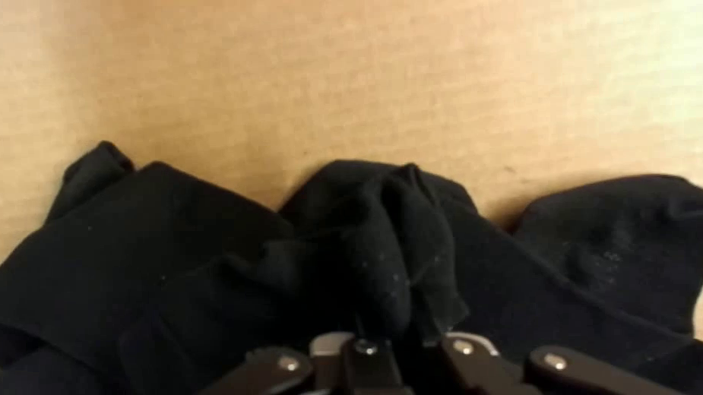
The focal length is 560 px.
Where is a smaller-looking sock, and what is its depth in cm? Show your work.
Location: (628, 232)
Endpoints: (597, 296), (644, 175)
Span in pixels = sqrt((644 - 597)^2 + (296 - 175)^2) = 130 px
Actual span: about 4.8 cm
Distance from the camera = focal length * actual span / span in pixels = 560 * 4.8 / 130 = 20.7 cm
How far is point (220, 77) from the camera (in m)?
0.210
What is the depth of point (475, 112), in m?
0.208
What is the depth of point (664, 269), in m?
0.206
